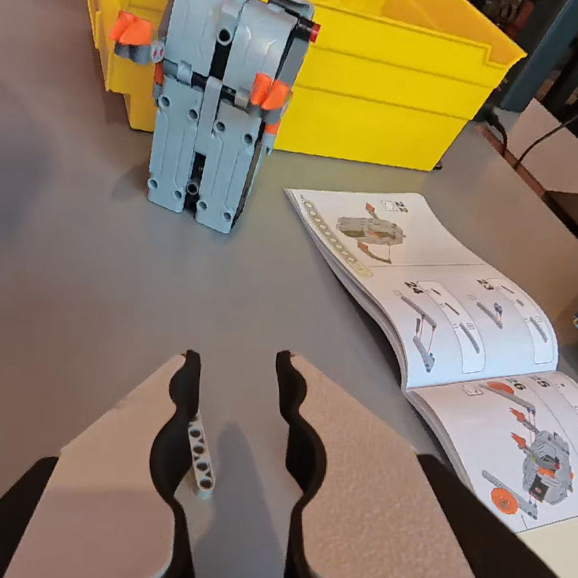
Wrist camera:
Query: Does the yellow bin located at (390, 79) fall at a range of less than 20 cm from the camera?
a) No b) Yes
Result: a) No
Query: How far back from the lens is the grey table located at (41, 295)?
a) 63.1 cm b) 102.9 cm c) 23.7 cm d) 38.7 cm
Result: c) 23.7 cm
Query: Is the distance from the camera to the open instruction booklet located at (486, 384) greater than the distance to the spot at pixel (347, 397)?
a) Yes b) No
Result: a) Yes
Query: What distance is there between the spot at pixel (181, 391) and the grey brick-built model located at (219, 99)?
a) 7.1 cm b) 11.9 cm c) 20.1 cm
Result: c) 20.1 cm
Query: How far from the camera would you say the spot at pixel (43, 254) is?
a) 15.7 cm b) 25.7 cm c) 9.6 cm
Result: b) 25.7 cm
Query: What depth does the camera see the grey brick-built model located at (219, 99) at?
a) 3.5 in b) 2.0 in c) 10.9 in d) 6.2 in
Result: c) 10.9 in
